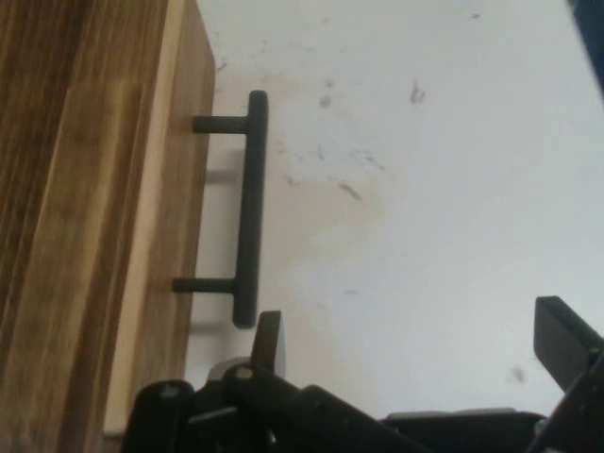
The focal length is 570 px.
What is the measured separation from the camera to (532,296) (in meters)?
0.424

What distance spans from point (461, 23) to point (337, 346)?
320 millimetres

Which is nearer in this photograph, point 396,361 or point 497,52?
point 396,361

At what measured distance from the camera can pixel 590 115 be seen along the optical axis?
0.485 meters

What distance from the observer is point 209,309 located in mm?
433

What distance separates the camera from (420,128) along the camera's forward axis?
48.8 cm

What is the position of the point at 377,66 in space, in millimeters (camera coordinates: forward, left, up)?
(515, -67, 143)

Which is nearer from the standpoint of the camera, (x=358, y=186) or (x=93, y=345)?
(x=93, y=345)

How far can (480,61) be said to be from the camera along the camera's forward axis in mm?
511

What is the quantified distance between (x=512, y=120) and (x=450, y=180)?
0.263 ft

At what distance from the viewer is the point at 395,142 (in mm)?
484

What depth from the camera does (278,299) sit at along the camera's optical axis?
0.434m

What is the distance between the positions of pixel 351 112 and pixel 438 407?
0.252 metres

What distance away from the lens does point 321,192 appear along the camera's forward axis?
470 millimetres

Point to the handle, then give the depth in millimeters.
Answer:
[249,207], 416 millimeters

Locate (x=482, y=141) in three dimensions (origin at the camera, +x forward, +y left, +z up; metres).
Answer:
(0.480, -0.151, 0.071)

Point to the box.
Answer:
(85, 190)

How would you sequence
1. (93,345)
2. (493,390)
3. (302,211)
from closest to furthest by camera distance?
(93,345) < (493,390) < (302,211)
